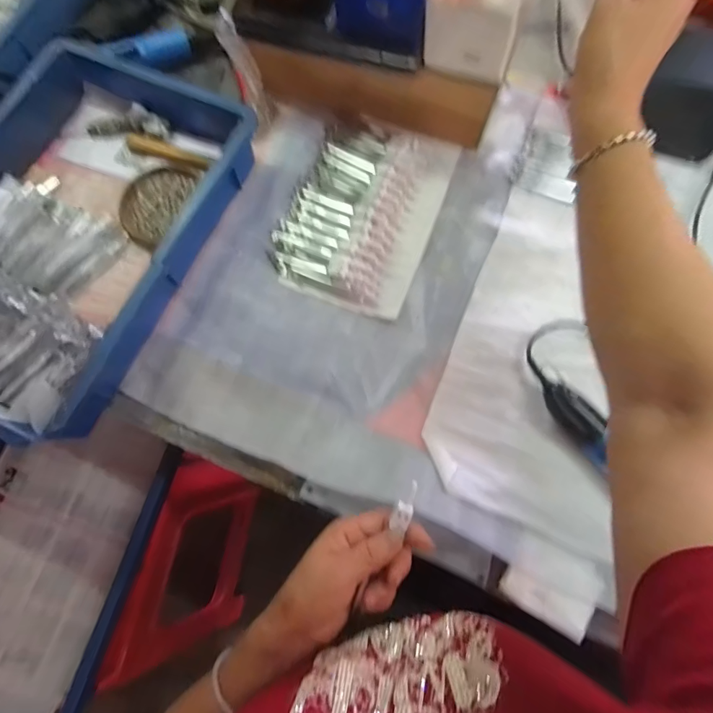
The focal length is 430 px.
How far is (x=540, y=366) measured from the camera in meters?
0.477

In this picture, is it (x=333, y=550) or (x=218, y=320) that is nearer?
(x=333, y=550)

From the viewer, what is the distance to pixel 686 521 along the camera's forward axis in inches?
9.69

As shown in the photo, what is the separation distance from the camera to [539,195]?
0.556 metres

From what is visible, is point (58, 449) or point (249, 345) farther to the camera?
point (58, 449)

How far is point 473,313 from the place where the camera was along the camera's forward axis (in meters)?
0.511

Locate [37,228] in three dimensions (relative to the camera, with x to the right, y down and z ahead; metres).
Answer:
(-0.377, -0.151, 0.514)

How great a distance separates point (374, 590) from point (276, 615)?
0.078 m

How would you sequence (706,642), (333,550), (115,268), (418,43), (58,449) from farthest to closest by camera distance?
(58,449), (115,268), (418,43), (333,550), (706,642)

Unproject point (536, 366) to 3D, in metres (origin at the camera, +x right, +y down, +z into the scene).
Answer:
(0.197, 0.011, 0.475)

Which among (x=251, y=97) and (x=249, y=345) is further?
(x=251, y=97)

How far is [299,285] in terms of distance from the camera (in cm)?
51.9

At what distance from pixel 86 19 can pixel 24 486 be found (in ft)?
2.169

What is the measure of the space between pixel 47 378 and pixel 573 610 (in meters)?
0.559

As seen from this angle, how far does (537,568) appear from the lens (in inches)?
17.06

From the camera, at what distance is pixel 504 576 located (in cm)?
42.8

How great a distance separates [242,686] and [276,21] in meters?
0.664

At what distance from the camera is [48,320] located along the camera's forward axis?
44.2cm

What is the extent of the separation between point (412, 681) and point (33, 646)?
0.579 m

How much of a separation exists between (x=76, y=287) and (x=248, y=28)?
36.8 cm

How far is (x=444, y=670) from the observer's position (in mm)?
296

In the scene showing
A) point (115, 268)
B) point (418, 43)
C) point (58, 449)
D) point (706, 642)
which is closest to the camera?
point (706, 642)

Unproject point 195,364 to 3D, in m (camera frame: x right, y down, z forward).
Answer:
(-0.185, 0.010, 0.501)
